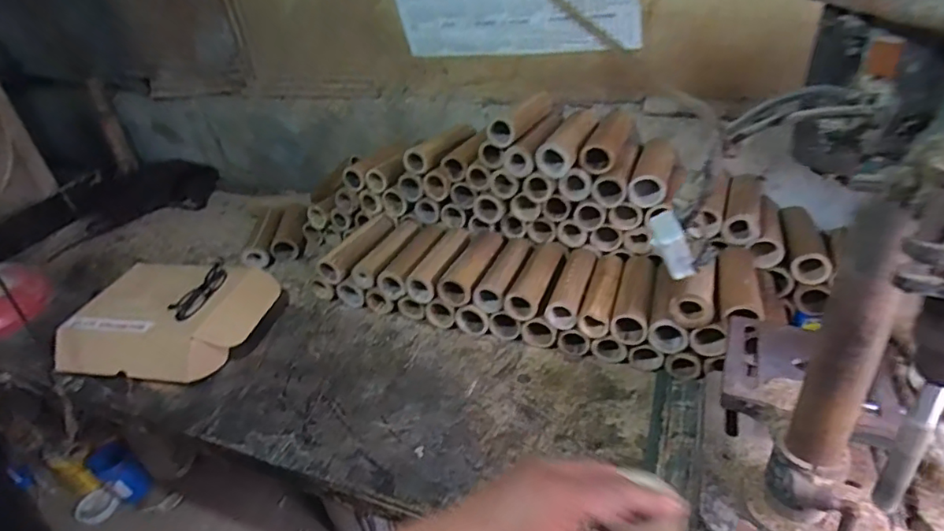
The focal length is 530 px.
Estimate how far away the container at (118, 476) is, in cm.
128.7
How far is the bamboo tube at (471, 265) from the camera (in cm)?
93.2
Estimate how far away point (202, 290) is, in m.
0.902
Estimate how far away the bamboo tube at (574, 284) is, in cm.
87.6
